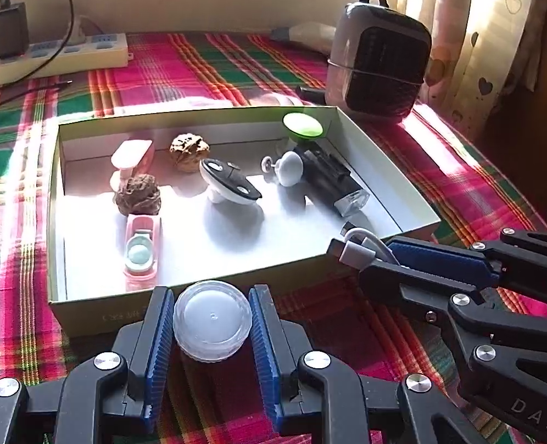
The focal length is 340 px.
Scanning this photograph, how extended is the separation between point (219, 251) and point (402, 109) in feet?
0.939

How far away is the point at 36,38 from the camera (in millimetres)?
359

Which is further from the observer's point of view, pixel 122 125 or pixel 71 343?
pixel 122 125

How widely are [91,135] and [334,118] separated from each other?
0.694 ft

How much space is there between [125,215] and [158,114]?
85 mm

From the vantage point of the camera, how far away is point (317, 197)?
25.7 cm

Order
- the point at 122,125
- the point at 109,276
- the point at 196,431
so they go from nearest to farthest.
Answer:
the point at 196,431
the point at 109,276
the point at 122,125

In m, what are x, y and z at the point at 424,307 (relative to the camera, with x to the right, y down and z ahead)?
(0.059, 0.032, 0.119)

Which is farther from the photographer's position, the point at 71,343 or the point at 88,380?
the point at 71,343

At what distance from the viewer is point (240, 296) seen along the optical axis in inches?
4.56

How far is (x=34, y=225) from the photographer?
17.6 cm

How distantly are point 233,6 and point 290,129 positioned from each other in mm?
378

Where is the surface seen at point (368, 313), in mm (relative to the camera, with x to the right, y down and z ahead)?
(60, 56, 198)

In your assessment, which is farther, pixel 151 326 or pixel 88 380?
pixel 151 326

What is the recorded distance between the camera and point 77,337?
0.459 ft

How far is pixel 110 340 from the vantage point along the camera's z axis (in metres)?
0.145

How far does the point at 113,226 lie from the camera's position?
0.190 m

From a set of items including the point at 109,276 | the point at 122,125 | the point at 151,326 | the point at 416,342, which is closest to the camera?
the point at 151,326

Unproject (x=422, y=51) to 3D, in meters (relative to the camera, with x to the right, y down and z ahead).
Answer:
(0.172, -0.181, 0.315)

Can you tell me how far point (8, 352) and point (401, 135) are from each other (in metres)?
0.424

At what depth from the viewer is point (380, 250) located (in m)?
0.151

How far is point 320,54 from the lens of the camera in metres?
0.520

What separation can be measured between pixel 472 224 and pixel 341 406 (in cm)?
29.3
